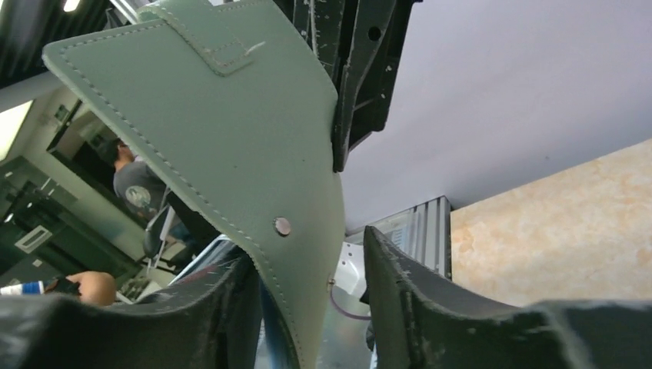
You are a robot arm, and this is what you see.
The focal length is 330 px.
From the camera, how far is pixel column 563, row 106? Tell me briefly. The depth is 0.569 m.
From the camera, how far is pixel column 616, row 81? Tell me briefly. The depth is 0.525 m.
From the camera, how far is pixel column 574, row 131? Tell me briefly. The depth is 0.588 m.
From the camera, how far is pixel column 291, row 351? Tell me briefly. The depth is 0.108 m.
